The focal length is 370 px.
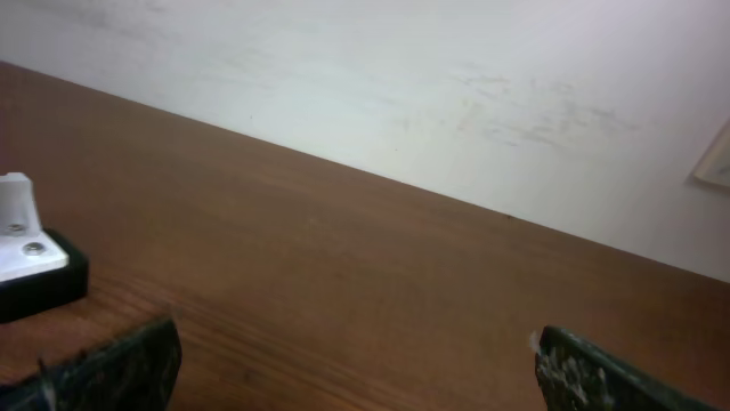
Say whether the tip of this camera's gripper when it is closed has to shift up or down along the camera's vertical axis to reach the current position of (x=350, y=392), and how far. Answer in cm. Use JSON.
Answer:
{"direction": "down", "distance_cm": 10.5}

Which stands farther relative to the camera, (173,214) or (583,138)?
(583,138)

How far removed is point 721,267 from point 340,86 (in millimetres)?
656

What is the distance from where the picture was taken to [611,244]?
59.4cm

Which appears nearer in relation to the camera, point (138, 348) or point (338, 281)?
point (138, 348)

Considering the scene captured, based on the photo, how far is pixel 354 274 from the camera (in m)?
0.40

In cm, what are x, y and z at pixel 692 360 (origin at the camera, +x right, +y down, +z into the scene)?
(35.4, 16.6, 39.2)

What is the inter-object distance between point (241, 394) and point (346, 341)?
0.308 ft

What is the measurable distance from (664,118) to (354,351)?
52.6 centimetres

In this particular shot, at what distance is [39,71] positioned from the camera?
2.402ft

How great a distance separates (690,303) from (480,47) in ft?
1.48

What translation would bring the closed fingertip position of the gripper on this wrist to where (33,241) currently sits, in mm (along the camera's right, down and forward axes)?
(-167, -16, 92)

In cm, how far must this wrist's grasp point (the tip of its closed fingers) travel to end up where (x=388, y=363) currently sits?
23.2

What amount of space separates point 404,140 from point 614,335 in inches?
15.06

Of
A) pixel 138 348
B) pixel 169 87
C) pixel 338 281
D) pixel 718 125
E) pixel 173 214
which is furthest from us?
pixel 169 87

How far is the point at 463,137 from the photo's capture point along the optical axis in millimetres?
583

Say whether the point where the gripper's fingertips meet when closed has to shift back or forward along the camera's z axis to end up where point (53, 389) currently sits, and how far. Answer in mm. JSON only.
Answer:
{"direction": "back", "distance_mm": 36}

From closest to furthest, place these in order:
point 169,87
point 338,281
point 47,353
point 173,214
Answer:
point 47,353, point 338,281, point 173,214, point 169,87

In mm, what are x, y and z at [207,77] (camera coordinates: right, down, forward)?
(-272, -225, 649)

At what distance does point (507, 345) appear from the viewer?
353mm

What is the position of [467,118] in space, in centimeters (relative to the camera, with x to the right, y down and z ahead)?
(16.3, -13.3, 57.0)

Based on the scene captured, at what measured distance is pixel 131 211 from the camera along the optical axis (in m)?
0.41

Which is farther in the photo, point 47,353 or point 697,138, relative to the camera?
point 697,138

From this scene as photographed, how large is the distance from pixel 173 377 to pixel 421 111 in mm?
544

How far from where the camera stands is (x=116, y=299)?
302 millimetres

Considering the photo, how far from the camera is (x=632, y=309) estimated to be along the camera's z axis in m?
0.45

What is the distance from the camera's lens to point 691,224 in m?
0.55
